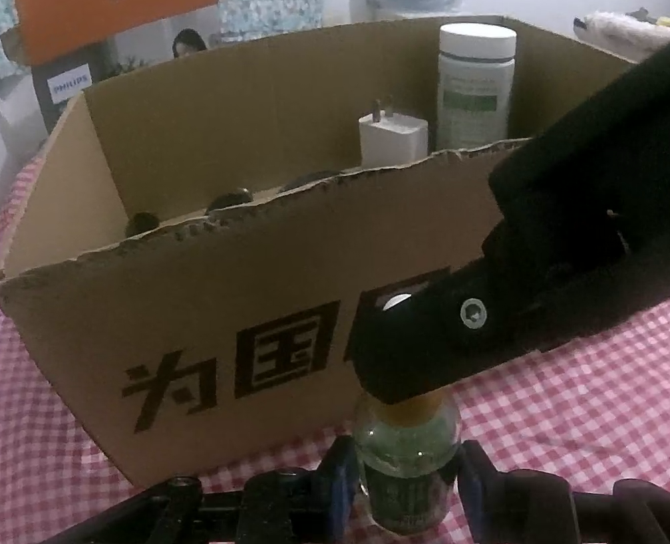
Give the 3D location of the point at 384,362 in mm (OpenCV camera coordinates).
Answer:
(10, 18, 99)

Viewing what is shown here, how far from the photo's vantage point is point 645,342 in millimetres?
212

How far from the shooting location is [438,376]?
9.1 centimetres

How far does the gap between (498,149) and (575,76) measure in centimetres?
20.0

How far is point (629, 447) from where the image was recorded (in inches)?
6.64

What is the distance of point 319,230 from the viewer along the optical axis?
0.136m

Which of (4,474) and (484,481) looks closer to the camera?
(484,481)

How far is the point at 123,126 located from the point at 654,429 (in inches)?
13.32

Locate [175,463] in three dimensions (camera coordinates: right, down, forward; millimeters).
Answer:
(-63, 70, 174)

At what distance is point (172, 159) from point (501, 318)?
293mm

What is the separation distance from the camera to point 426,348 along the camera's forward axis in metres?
0.088

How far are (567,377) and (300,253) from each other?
0.139 meters

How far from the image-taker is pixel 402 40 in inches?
12.82

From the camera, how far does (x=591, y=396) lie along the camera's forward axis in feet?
0.628

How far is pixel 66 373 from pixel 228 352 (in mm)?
52

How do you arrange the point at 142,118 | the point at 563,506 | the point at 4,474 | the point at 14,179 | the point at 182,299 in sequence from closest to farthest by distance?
1. the point at 563,506
2. the point at 182,299
3. the point at 4,474
4. the point at 142,118
5. the point at 14,179

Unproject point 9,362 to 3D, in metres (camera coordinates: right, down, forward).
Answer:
(-0.193, 0.045, 0.245)

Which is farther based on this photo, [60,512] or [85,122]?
[85,122]

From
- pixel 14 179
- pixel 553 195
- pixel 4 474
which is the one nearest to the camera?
pixel 553 195

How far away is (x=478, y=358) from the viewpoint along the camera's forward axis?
81mm

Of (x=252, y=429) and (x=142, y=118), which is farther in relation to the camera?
(x=142, y=118)

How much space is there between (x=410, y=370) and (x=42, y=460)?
193 mm

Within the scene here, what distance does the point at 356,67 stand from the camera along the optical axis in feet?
1.076
